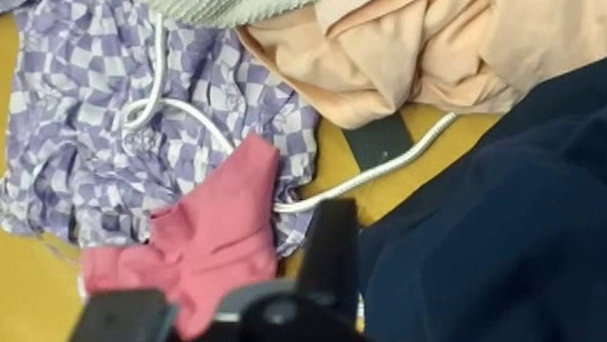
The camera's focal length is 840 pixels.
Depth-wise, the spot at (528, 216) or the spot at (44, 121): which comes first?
The spot at (528, 216).
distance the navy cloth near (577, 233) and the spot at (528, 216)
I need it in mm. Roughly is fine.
Roughly 16 millimetres.
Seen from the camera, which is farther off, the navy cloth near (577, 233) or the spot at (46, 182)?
The spot at (46, 182).
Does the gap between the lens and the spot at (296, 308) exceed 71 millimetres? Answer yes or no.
Yes.
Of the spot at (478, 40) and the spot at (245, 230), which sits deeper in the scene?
The spot at (245, 230).
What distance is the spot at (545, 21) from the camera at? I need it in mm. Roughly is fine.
Roughly 426 millimetres.
